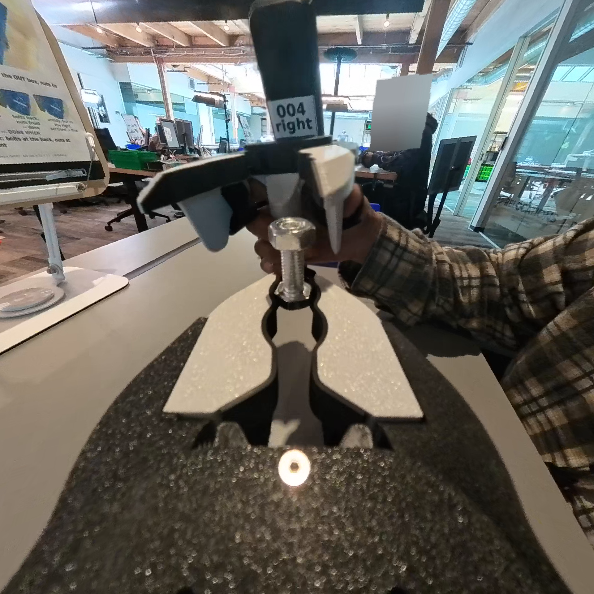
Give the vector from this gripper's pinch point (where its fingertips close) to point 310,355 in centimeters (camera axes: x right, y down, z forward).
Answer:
(1.8, 8.4, 17.4)

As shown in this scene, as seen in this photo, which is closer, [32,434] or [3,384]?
[32,434]

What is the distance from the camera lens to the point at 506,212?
10.350ft

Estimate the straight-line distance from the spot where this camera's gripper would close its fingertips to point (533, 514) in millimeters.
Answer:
252

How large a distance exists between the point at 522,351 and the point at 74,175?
64.3cm

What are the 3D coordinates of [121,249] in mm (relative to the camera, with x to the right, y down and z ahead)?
(-405, -110, 574)

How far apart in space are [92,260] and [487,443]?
66.0 cm

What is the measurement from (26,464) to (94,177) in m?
0.39

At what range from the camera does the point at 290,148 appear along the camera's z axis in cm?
18.2

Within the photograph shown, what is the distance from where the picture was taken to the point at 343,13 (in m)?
3.08

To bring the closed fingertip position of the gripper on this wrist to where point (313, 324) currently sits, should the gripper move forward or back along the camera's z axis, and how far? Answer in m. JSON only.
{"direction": "back", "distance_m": 0.038}

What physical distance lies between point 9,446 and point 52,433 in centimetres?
2.8

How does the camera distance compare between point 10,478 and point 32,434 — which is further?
point 32,434

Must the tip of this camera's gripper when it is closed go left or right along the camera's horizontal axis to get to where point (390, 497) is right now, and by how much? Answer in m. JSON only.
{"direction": "right", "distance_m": 0.018}

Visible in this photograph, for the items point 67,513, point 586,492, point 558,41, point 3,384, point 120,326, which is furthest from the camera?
point 558,41

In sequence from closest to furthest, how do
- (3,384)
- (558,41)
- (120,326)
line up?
1. (3,384)
2. (120,326)
3. (558,41)

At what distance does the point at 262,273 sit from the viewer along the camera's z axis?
1.672 feet

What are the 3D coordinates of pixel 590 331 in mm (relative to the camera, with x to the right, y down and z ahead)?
(286, 33, 243)

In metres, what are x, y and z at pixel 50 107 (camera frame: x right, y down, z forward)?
(-0.332, -0.255, 0.335)

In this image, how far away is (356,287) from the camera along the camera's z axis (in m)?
0.30

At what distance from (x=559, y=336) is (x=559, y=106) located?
390.9 centimetres

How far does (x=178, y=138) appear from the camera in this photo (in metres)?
3.16

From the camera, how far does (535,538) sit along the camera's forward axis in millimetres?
45

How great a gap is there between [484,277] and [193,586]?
36.5cm

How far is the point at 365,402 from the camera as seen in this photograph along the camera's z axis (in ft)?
0.22

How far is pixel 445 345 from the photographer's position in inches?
13.39

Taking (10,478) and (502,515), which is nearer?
(502,515)
